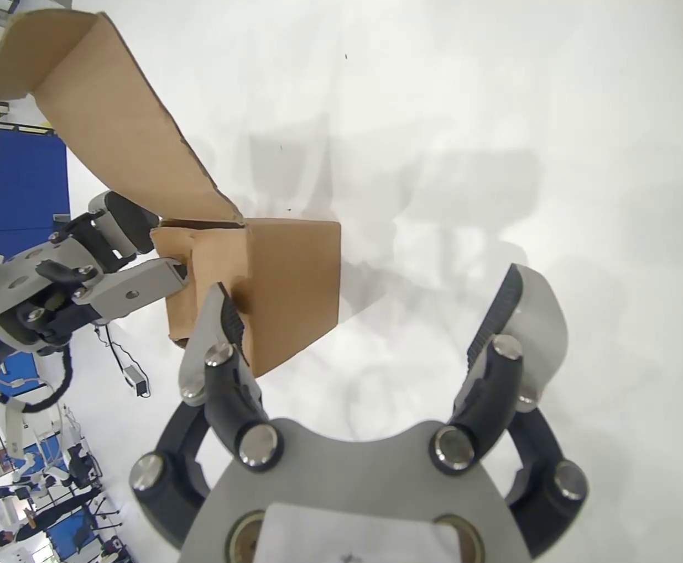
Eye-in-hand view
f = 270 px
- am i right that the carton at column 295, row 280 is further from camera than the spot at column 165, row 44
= no
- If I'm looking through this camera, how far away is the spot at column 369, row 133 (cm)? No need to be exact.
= 16
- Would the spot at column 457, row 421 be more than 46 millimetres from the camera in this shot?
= yes
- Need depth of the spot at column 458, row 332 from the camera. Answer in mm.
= 158
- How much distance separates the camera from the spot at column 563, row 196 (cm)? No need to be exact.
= 12
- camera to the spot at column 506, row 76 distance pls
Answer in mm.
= 120
